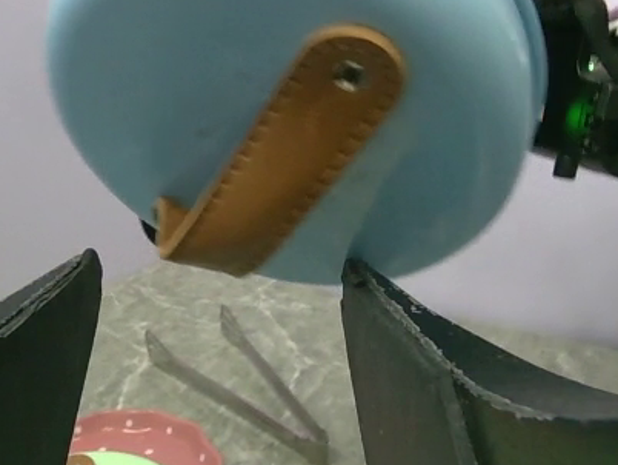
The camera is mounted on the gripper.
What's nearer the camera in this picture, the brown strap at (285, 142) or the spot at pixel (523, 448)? I'd say the spot at pixel (523, 448).
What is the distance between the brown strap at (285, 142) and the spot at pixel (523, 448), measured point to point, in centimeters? It's about 7 centimeters.
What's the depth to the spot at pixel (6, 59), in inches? I'd say 28 inches.
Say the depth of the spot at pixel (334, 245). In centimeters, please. Estimated at 14 centimeters.
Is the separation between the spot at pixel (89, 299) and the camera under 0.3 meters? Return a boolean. True
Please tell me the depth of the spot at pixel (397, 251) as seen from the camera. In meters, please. The spot at pixel (397, 251) sits about 0.14 meters away.
